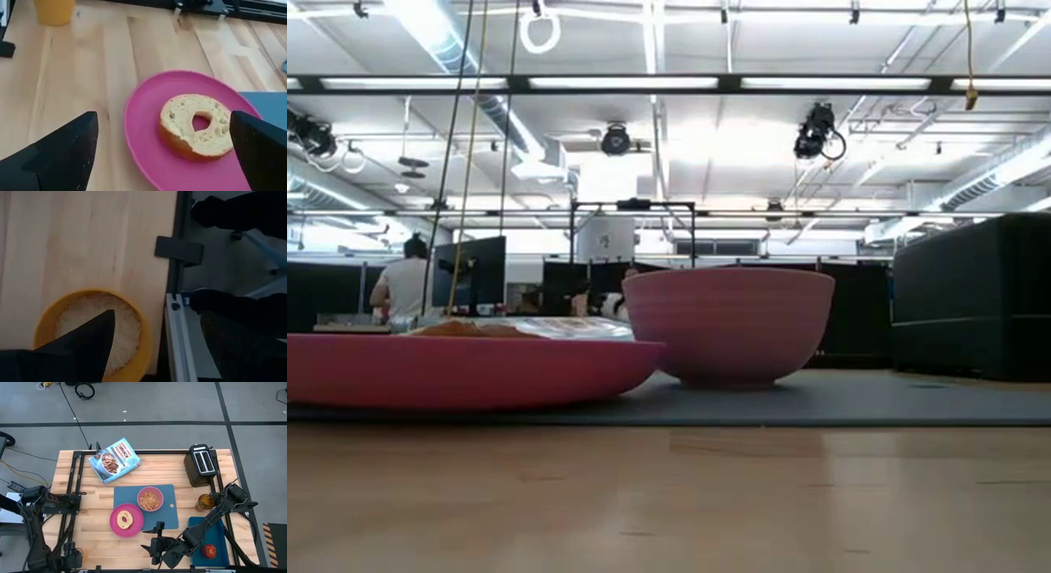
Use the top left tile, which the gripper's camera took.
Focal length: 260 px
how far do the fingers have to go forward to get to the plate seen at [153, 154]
147 millimetres
